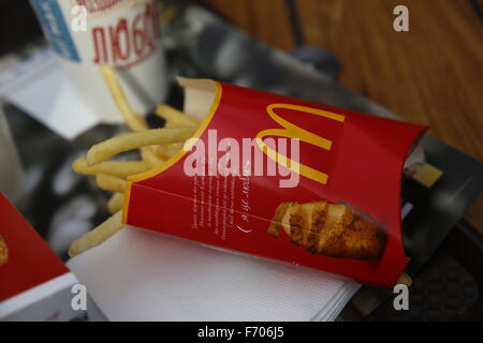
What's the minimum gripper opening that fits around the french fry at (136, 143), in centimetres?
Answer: 0.7 cm
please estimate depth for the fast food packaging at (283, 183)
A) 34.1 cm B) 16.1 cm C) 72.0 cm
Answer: A
